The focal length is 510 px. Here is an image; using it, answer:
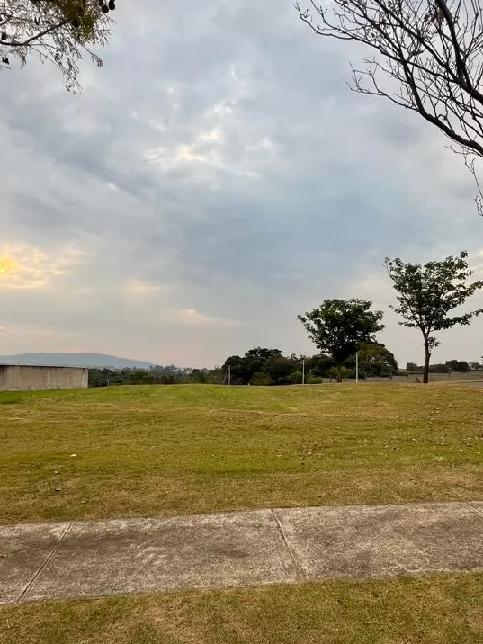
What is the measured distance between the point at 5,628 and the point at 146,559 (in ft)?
4.48

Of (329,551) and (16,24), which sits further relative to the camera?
(16,24)

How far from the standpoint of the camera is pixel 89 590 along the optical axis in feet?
12.5

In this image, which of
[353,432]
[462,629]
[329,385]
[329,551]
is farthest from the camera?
[329,385]

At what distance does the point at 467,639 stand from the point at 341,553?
56.6 inches

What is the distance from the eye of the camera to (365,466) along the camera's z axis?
7.63 m

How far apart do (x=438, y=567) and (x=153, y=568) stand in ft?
7.73

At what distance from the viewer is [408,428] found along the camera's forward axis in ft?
38.7

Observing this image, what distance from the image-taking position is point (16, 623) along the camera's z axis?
3277mm

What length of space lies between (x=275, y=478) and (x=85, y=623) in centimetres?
396

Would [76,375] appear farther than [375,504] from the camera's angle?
Yes

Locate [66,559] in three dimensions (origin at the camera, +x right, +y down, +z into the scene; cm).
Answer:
(-157, 214, 438)

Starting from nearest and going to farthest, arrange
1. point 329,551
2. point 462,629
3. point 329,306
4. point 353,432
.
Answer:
1. point 462,629
2. point 329,551
3. point 353,432
4. point 329,306

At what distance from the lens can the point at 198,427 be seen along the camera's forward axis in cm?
1180

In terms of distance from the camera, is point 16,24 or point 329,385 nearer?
point 16,24

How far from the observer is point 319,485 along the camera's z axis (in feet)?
21.6

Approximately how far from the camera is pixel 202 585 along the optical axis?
388 centimetres

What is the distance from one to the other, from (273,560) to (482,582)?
1.62 metres

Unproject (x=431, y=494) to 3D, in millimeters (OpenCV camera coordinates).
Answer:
(2255, 2090, 6125)

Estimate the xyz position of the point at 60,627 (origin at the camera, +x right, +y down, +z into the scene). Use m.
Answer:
(-1.21, 2.05, 3.23)

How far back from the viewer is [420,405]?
17171 millimetres

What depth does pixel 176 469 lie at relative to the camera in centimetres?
752

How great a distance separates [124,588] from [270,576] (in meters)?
1.16
